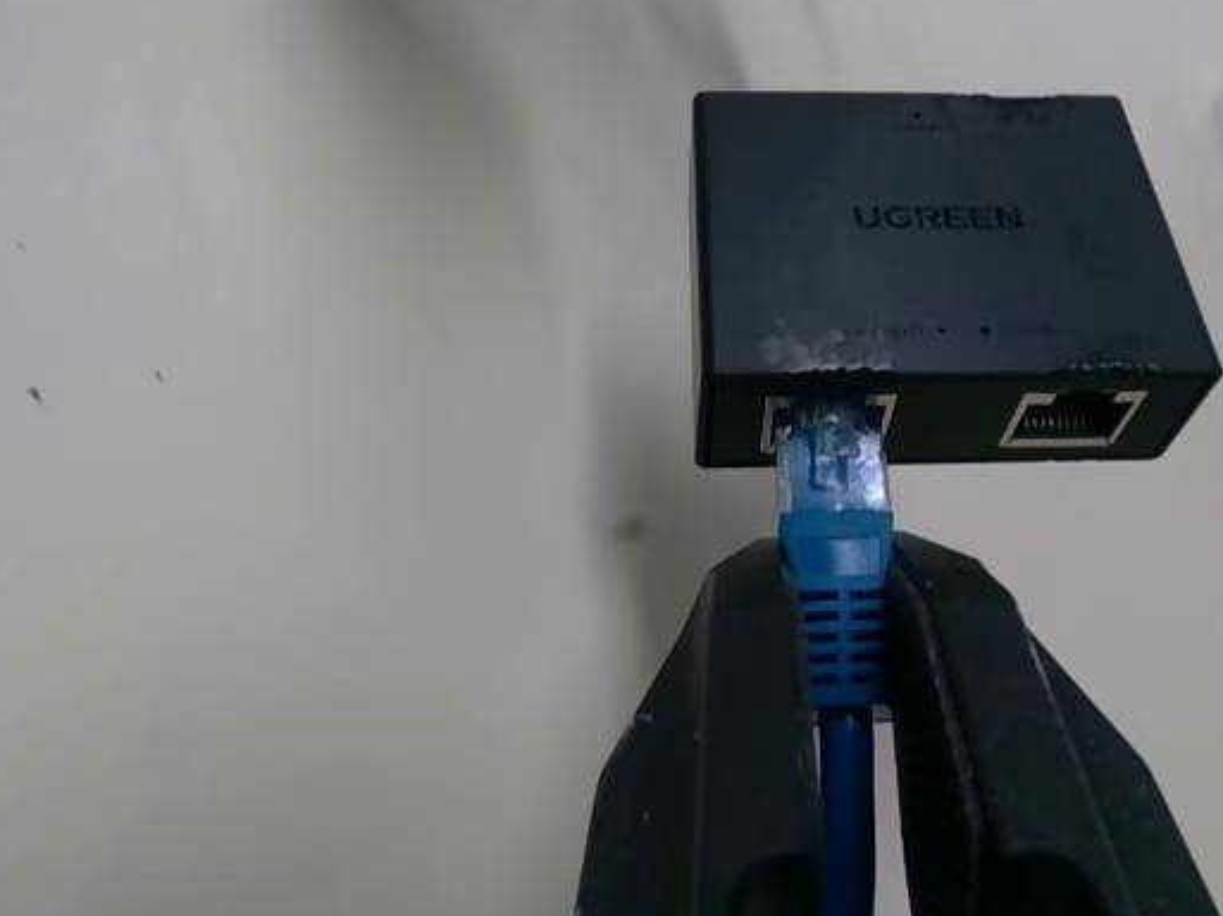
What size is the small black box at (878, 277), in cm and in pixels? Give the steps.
Real size ≈ 5.4 cm
Edges: (696, 280), (1183, 273)
Size in pixels = √((1183 − 696)² + (280 − 273)²) = 487 px
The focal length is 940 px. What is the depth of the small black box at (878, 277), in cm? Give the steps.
Distance from the camera = focal length × real size / size in pixels = 940 × 5.4 / 487 = 10.4 cm
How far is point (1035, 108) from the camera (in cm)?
11.4
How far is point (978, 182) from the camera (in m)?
0.107
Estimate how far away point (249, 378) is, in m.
0.132
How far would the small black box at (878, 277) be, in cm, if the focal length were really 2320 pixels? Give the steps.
Distance from the camera = focal length × real size / size in pixels = 2320 × 5.4 / 487 = 25.7 cm
